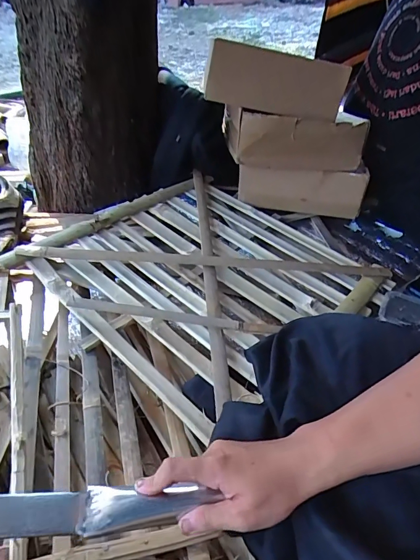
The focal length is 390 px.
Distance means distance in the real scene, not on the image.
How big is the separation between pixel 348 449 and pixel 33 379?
38.1 centimetres

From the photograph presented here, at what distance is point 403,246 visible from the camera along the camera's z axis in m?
0.865

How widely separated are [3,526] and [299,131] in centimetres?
76.6

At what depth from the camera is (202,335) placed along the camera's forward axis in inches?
22.53

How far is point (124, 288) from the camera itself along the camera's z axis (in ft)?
2.079

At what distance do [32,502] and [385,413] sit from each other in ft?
1.031

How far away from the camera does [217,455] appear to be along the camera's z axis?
1.101ft

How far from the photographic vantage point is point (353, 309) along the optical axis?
2.126 ft

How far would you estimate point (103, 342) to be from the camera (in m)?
0.557

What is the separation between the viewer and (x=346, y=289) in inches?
27.14

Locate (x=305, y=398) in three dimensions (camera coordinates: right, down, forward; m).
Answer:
(0.095, 0.118, 0.384)

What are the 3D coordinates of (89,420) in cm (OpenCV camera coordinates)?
(-14.6, 17.0, 46.9)

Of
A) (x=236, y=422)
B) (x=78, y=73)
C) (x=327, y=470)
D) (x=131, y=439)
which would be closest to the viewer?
(x=327, y=470)

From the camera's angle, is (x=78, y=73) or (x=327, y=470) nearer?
(x=327, y=470)

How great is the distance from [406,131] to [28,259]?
76.0 cm

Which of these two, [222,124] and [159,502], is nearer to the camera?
[159,502]

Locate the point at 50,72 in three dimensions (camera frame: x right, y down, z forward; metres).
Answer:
(-0.294, -0.385, 0.717)

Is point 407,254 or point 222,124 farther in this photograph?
point 222,124

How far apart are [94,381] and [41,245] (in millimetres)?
272

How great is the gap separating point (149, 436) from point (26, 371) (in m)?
0.180

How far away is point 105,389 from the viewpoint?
0.564 m

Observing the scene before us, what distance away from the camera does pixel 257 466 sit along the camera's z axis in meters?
0.327

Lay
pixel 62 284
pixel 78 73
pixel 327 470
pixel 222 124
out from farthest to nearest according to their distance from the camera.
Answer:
1. pixel 222 124
2. pixel 78 73
3. pixel 62 284
4. pixel 327 470
